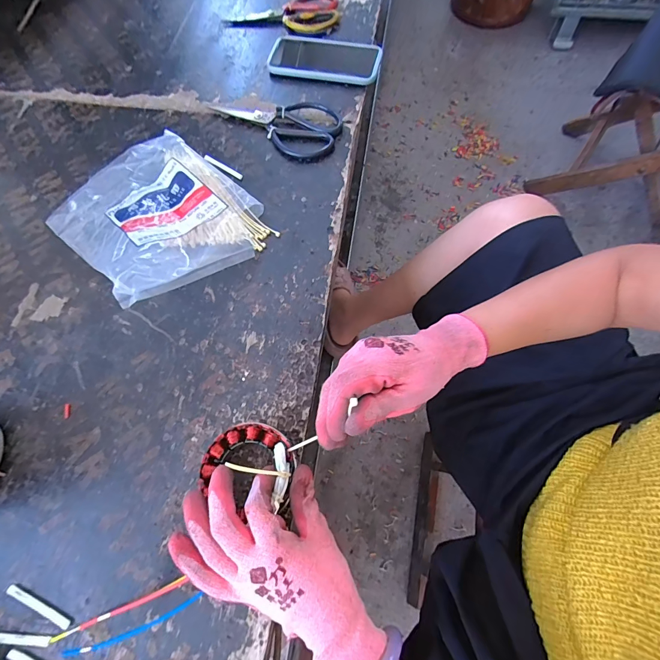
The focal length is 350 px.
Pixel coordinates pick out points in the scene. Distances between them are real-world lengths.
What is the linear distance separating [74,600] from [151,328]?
0.26m

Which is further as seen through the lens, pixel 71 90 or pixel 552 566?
pixel 71 90

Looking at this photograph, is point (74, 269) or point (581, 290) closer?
point (581, 290)

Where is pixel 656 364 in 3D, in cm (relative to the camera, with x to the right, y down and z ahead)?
(37.9, 4.0, 41.2)

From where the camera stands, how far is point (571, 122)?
1.13 meters

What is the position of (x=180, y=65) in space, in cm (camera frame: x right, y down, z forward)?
(-23.9, -42.2, 56.4)

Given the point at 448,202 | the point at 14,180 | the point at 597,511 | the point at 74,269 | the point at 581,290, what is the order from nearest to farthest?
the point at 597,511 < the point at 581,290 < the point at 74,269 < the point at 14,180 < the point at 448,202

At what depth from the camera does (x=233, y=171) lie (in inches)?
18.81

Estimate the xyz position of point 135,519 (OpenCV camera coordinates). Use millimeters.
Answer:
(-184, 178, 334)

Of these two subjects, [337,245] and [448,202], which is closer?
[337,245]

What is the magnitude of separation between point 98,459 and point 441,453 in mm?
419

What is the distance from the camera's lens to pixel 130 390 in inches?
14.88

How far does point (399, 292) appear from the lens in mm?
618

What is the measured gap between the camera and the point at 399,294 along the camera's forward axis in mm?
619

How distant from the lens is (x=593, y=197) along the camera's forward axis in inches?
42.83

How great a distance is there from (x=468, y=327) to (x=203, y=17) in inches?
28.10

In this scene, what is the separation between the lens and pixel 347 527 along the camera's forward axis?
0.81 m

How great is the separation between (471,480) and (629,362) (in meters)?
0.24

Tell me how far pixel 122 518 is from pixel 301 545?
18.6 centimetres

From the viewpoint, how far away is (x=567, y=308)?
323 millimetres

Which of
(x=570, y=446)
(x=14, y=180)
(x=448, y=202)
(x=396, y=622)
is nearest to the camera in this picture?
(x=570, y=446)

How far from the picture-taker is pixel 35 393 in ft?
1.25

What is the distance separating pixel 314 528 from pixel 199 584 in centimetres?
9.4
